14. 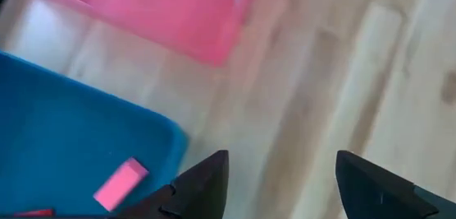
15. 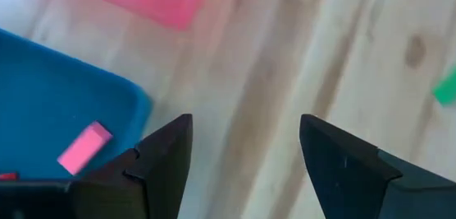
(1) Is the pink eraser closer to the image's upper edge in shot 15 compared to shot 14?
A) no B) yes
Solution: B) yes
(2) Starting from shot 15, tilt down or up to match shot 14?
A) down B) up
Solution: B) up
